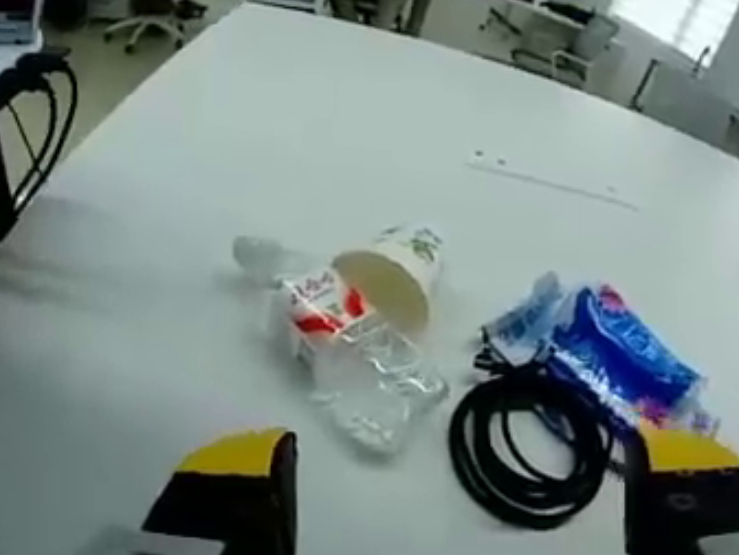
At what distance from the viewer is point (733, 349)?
1.365ft

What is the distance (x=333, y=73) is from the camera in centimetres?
71.0

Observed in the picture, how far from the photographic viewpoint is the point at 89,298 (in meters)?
0.30

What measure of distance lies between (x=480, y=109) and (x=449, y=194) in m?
0.33

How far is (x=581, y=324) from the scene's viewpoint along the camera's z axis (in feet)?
1.15

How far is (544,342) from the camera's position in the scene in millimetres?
348

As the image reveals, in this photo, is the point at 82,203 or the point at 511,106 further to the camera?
the point at 511,106

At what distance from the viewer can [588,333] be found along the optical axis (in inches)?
13.71

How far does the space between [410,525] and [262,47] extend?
2.502ft

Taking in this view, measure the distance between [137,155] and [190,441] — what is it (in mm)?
314

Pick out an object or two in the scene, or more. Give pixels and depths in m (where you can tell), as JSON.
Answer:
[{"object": "coiled black cable", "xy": [526, 445]}, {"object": "white table", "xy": [315, 126], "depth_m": 0.557}, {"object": "blue tissue packet", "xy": [619, 355], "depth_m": 0.332}, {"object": "thin strip", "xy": [553, 179], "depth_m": 0.612}, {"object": "red label", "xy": [324, 302], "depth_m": 0.282}]

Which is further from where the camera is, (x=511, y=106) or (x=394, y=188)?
(x=511, y=106)

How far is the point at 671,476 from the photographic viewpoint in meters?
0.07

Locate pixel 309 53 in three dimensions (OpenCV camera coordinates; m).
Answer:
(-0.122, -0.392, 0.760)

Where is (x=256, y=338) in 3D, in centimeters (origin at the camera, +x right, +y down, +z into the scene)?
(-8.0, 4.2, 31.6)

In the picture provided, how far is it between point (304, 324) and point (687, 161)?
3.525 ft

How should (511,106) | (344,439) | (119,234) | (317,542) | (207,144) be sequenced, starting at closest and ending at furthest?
(317,542), (344,439), (119,234), (207,144), (511,106)

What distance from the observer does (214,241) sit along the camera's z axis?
0.37m
